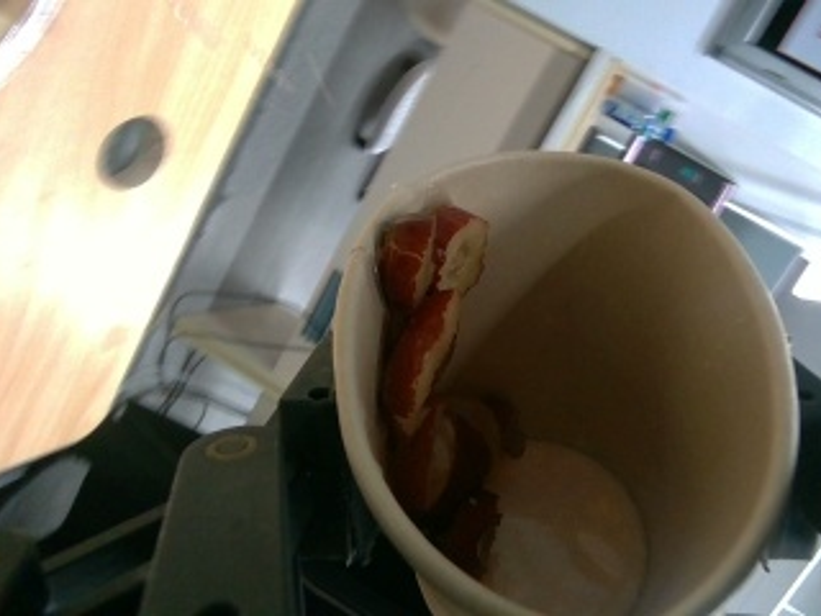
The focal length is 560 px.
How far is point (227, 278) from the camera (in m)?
1.68
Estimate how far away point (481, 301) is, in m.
0.12
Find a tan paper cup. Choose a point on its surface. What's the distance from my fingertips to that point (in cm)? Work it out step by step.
Where the fingertips would meet: at (532, 340), depth ≈ 11.2 cm
Tan paper cup: at (624, 334), depth ≈ 12.2 cm
Forward = object depth - fingertip depth = 12.2 - 11.2 = 1.0 cm
Right of the fingertips ≈ 2.1 cm
Down from the fingertips ≈ -0.1 cm
Distance = sqrt(forward^2 + right^2 + down^2) = sqrt(1.0^2 + 2.1^2 + (-0.1)^2) = 2.3 cm
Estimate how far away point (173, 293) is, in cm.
147.9
